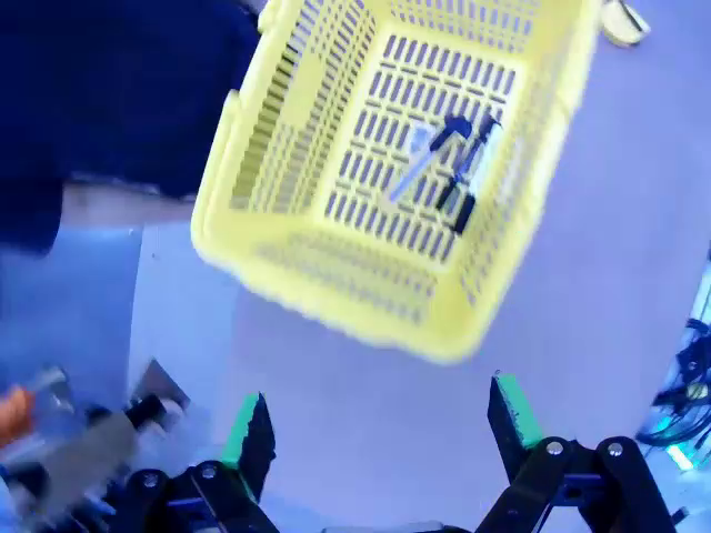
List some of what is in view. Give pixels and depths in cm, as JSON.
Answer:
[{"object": "yellow basket", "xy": [333, 283], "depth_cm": 35.2}, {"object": "table", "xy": [622, 255], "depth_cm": 40.5}]

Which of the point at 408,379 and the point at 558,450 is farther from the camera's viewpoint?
the point at 408,379

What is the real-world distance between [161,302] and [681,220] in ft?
6.152

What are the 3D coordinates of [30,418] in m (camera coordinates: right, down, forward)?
(-2.011, 0.924, 1.791)

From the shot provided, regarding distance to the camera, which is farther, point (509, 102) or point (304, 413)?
point (304, 413)

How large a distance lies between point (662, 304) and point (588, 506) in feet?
1.456

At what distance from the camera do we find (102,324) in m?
1.849

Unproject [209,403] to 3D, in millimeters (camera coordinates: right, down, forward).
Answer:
(-663, 616, 1701)

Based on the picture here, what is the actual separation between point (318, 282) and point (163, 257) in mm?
1579

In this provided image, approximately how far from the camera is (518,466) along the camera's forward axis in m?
0.100

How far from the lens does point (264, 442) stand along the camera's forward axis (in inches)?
4.66

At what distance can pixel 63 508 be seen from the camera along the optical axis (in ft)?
3.396

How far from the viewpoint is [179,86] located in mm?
440

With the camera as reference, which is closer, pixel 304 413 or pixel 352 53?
pixel 352 53

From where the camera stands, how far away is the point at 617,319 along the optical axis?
1.361 ft

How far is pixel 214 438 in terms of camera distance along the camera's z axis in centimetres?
59.9

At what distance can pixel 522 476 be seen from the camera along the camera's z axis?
0.279ft

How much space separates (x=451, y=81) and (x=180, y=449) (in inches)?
80.09
